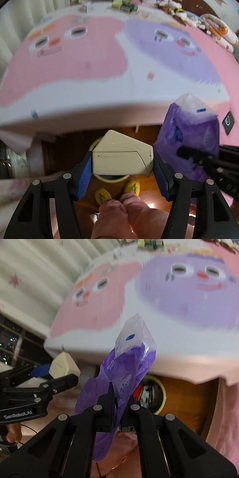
- Estimate the camera's range to the cream box @ 123,158. I need it in cm. Say it as you would aloud.
- ten centimetres
- Which is farther out, pixel 89,213 or the bed @ 80,103?
- pixel 89,213
- Along the viewing direction, how far away is pixel 165,104? I need it in cm. Say it as you would aloud.
- nineteen centimetres
- How far is it from pixel 168,78 over to pixel 207,100? I need it in cm. Say it as you would aloud.
- twelve centimetres
- how far away is pixel 168,78 from the camera in this shot
I need it in cm. Say it as you would aloud.
- twenty centimetres
- Which has the lower depth value, pixel 86,175 or pixel 207,100?
- pixel 86,175
- Which is further into the scene, pixel 34,92 or pixel 140,55?
- pixel 140,55
